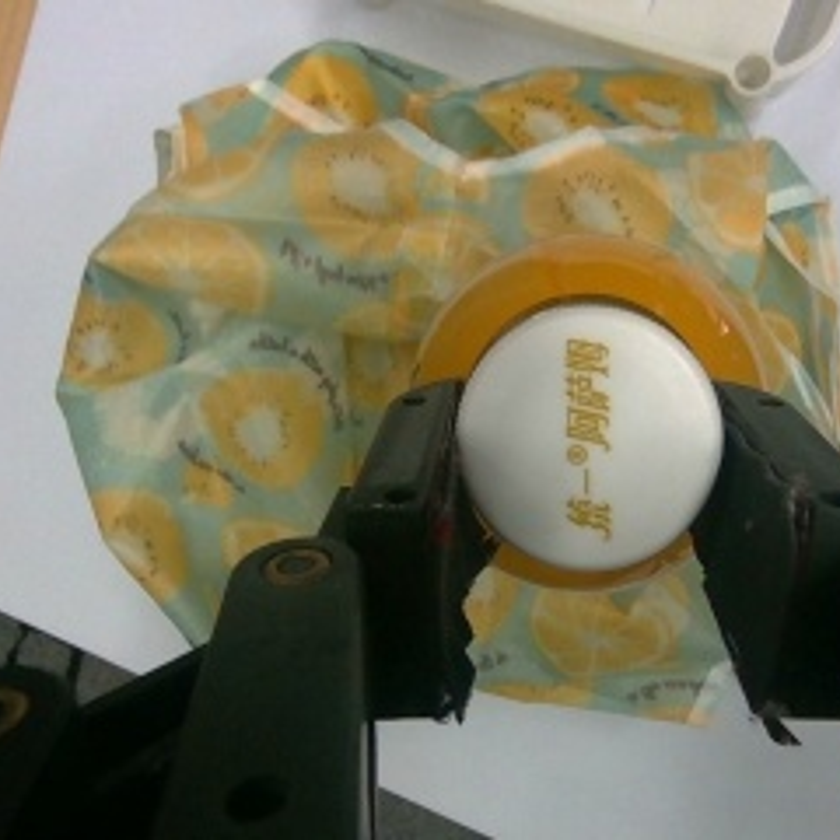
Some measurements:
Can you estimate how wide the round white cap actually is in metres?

0.032

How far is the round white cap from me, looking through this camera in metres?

0.090

